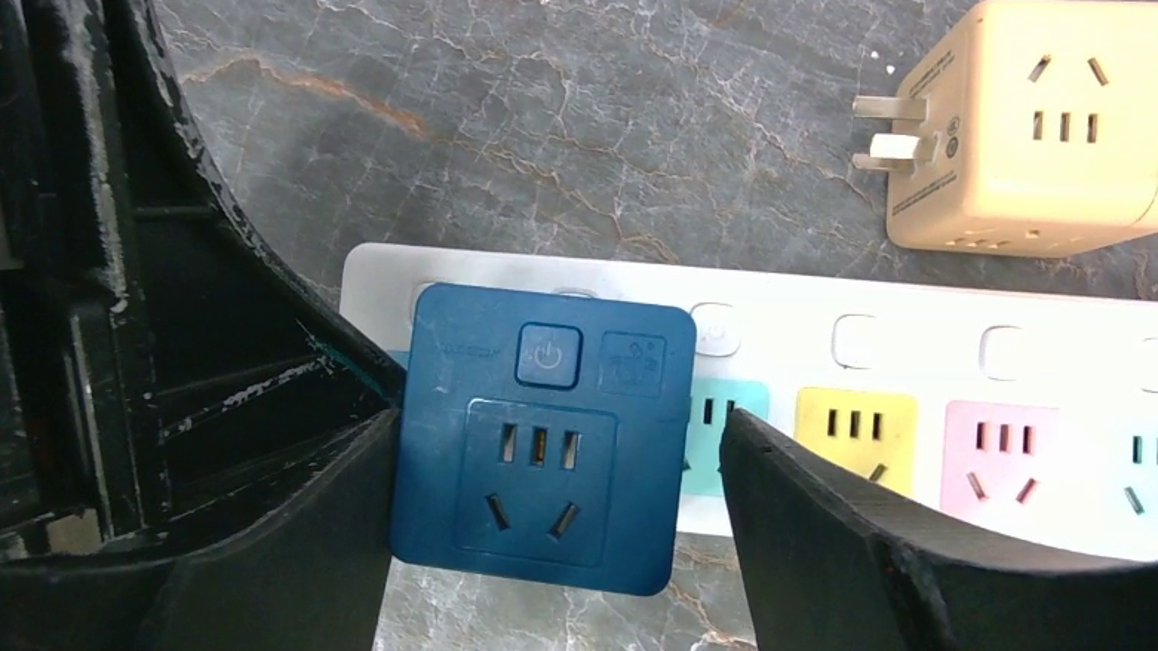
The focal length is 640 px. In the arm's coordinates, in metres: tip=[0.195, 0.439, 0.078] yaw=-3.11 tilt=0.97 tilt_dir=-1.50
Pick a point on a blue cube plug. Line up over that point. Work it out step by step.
Blue cube plug: pixel (538, 438)
Spot straight below the gripper: (563, 422)
Offset right in the image ≈ -0.003 m
Offset up in the image ≈ -0.002 m
Image right, in the arm's axes = (cos(yaw), sin(yaw)) = (cos(-3.11), sin(-3.11)) = (-1.000, -0.032)
Image up, in the arm's axes = (-sin(yaw), cos(yaw)) = (0.032, -1.000)
Move = offset right × image right + offset up × image up = -0.003 × (-1.000, -0.032) + (-0.002) × (0.032, -1.000) = (0.003, 0.002) m
Goal = tip + move = (0.195, 0.439) + (0.003, 0.002) = (0.198, 0.441) m
Length of the move = √(0.003² + 0.002²) = 0.004 m
Lined up already (within 0.02 m)? 0.004 < 0.02, so yes
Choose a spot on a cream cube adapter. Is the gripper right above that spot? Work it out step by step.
Cream cube adapter: pixel (1043, 126)
Spot straight below the gripper: (563, 422)
Offset right in the image ≈ 0.118 m
Offset up in the image ≈ 0.072 m
Image right, in the arm's axes = (cos(yaw), sin(yaw)) = (cos(-3.11), sin(-3.11)) = (-1.000, -0.032)
Image up, in the arm's axes = (-sin(yaw), cos(yaw)) = (0.032, -1.000)
Move = offset right × image right + offset up × image up = 0.118 × (-1.000, -0.032) + 0.072 × (0.032, -1.000) = (-0.116, -0.076) m
Goal = tip + move = (0.195, 0.439) + (-0.116, -0.076) = (0.079, 0.363) m
Length of the move = √((-0.116)² + (-0.076)²) = 0.139 m
Lined up (within 0.02 m)? 0.139 ≥ 0.02, so no
